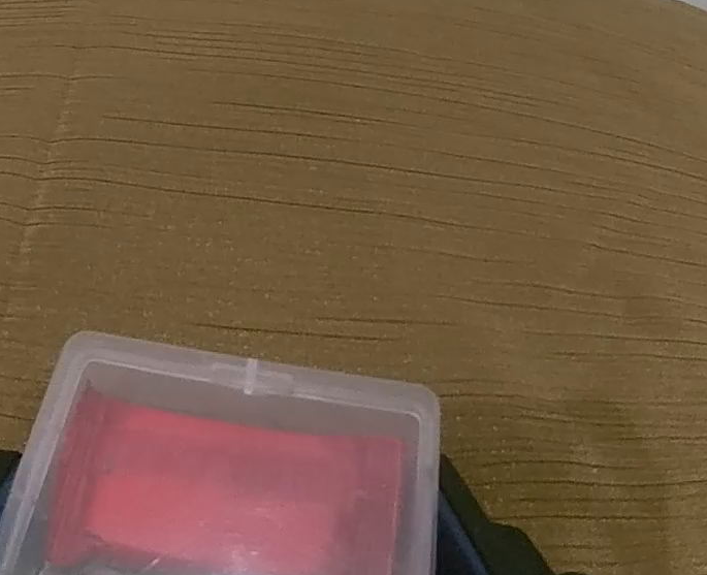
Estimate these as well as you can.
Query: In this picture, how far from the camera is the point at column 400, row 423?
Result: 11.0 cm
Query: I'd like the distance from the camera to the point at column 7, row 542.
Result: 8.3 cm
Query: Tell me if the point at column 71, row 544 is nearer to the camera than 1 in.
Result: Nope
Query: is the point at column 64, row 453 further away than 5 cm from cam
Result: Yep
